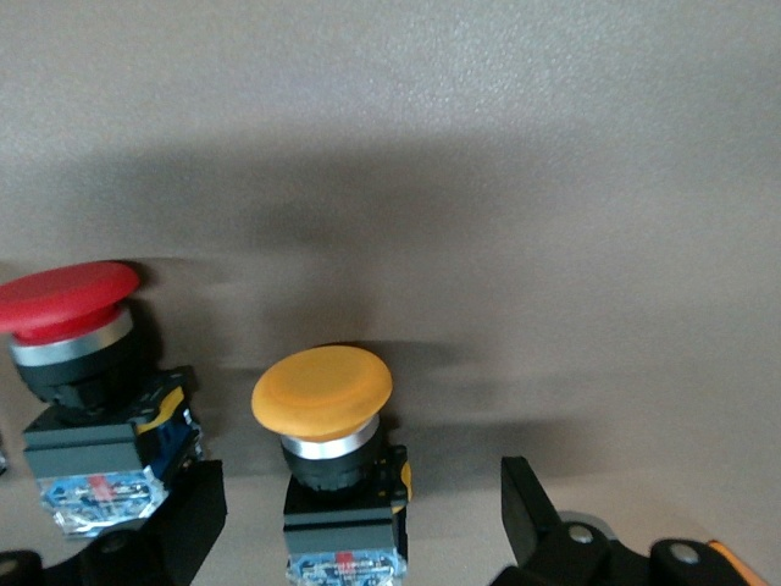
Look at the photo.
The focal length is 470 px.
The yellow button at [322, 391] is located 4.7 centimeters from the end effector's fingertips.
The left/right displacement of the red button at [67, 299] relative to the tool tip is 7.5 centimeters to the left.
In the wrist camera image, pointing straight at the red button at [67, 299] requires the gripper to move up.
